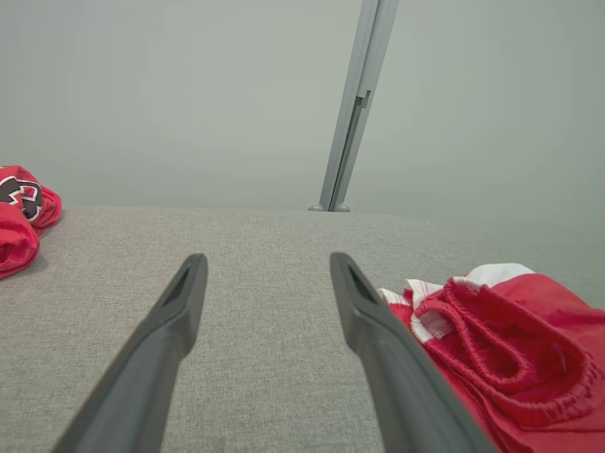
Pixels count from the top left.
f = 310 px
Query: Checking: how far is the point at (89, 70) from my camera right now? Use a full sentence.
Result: The distance from the camera to the point at (89, 70) comes out to 50.2 centimeters.
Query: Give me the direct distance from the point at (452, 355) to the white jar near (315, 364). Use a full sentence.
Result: I don't see a white jar.
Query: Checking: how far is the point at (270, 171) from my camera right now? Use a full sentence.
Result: In this image, the depth of the point at (270, 171) is roughly 68.6 centimeters.
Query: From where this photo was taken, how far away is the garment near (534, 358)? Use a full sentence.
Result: The garment near (534, 358) is at a depth of 20.6 centimeters.
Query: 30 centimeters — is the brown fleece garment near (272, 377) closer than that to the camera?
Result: This photo doesn't show any brown fleece garment.
